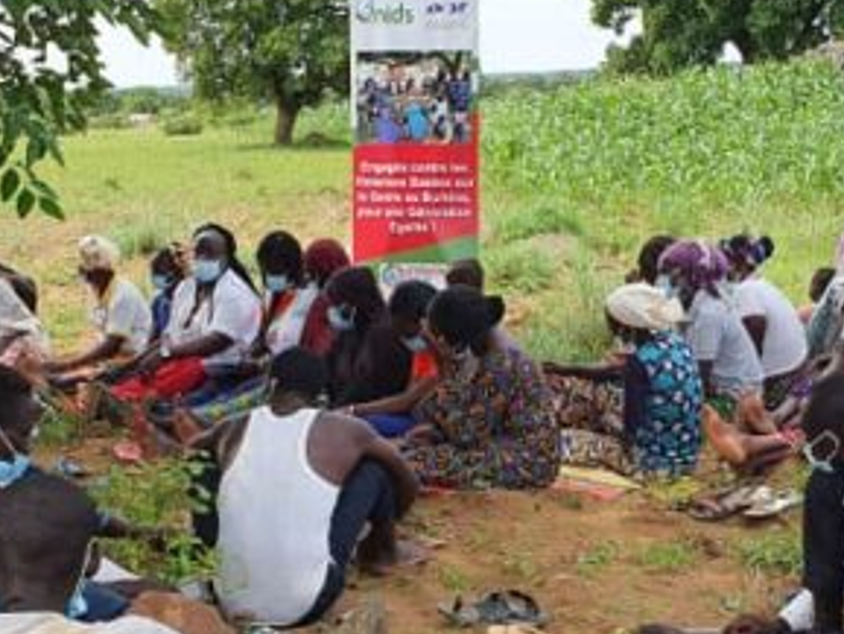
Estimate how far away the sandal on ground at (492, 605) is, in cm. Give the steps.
Opposite edges: (439, 610), (541, 606)
Real size ≈ 35.4 cm
Size in pixels = √((541 − 439)² + (610 − 606)²) = 102 px
Focal length ≈ 1540 px
Distance = focal length × real size ÷ size in pixels = 1540 × 35.4 ÷ 102 = 534.5 cm
